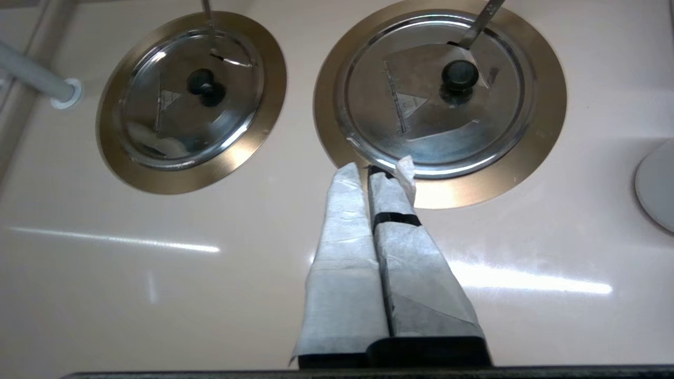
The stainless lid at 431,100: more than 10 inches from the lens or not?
Yes.

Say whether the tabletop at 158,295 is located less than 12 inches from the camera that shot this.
No.

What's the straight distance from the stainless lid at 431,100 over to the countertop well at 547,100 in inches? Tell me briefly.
roughly 5.1 inches

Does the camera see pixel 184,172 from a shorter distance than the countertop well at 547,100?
No.

